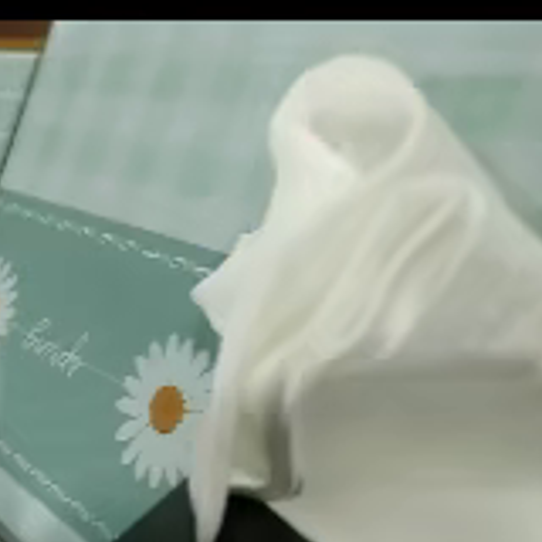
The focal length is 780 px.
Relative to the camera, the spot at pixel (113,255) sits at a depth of 69.8 centimetres.
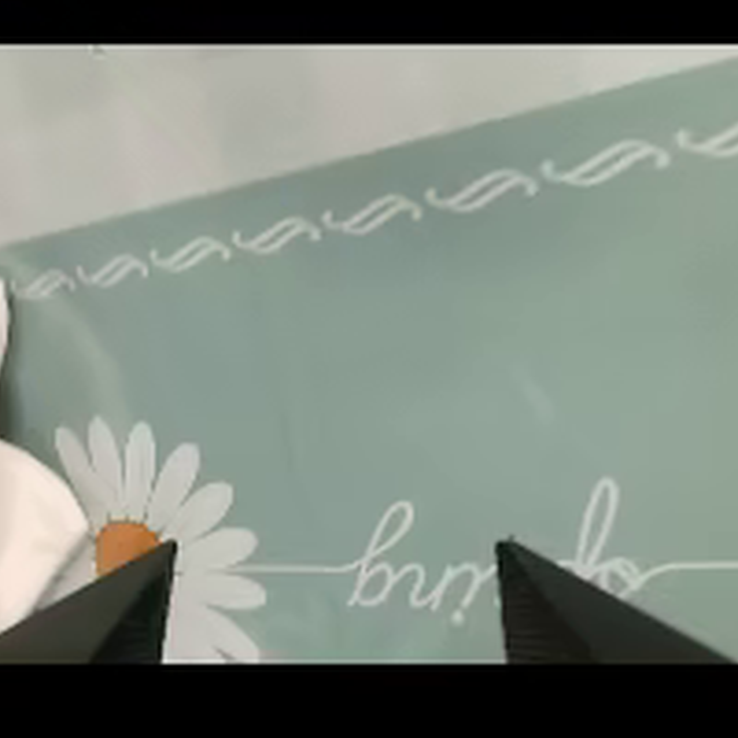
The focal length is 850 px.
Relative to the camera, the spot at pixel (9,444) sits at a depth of 35.5 centimetres.
